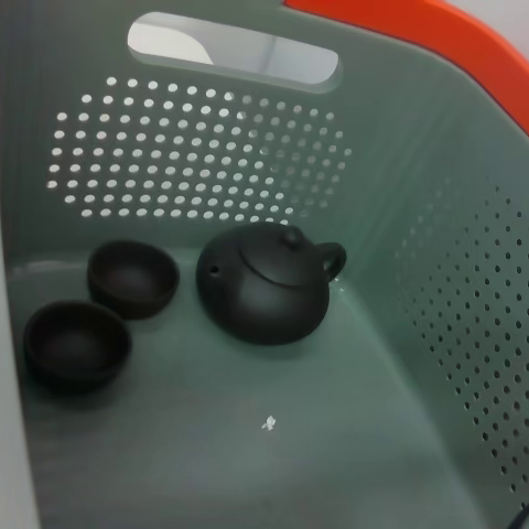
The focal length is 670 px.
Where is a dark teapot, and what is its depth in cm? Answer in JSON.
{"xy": [267, 283], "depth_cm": 37.2}
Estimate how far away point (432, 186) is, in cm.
40.3
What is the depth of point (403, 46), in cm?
36.8
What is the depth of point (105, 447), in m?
0.32
